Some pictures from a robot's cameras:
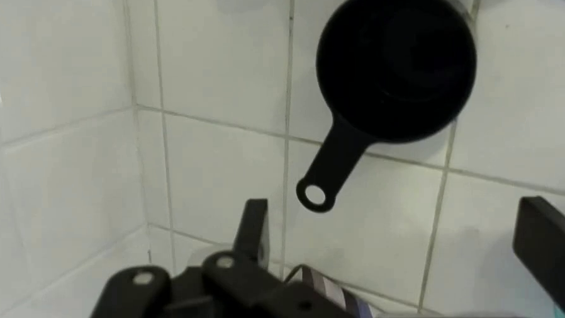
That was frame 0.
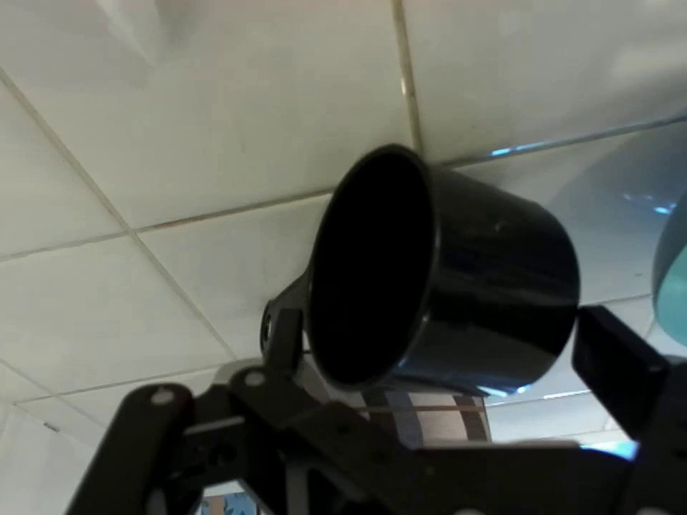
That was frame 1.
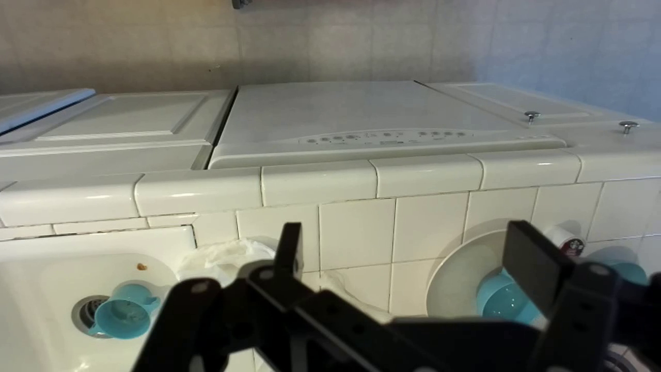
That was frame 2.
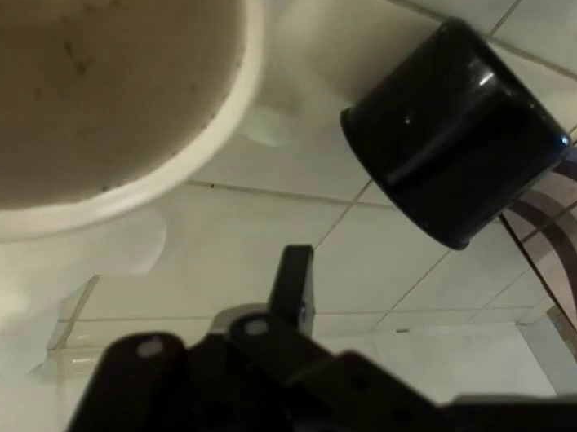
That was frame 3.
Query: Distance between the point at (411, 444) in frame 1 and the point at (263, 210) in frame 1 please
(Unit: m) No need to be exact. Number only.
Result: 0.13
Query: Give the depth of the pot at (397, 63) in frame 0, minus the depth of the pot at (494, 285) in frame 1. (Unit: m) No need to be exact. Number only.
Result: 0.13
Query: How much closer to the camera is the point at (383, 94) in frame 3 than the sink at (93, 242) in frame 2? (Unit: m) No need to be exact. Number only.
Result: 0.28
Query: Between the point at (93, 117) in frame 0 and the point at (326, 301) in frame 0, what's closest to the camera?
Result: point at (326, 301) in frame 0
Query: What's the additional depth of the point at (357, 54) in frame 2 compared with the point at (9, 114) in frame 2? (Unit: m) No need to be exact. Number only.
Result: 0.46
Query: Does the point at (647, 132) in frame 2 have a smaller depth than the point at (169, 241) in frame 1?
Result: No
